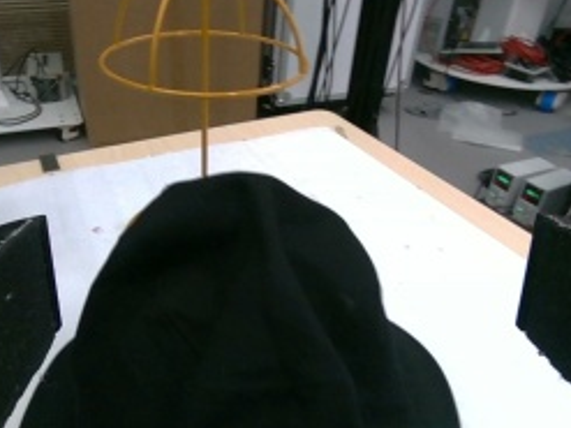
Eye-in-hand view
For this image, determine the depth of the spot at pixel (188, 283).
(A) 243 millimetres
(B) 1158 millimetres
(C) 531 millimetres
(A) 243 millimetres
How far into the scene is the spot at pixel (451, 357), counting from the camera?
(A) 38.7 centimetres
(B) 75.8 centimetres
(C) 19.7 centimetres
(A) 38.7 centimetres
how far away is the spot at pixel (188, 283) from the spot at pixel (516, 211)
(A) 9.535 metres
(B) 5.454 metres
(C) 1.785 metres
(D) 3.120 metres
(C) 1.785 metres
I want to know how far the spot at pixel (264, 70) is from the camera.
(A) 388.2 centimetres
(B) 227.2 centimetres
(B) 227.2 centimetres
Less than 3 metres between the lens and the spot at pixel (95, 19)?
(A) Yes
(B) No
(A) Yes
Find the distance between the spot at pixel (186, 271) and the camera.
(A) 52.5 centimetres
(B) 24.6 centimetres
(B) 24.6 centimetres
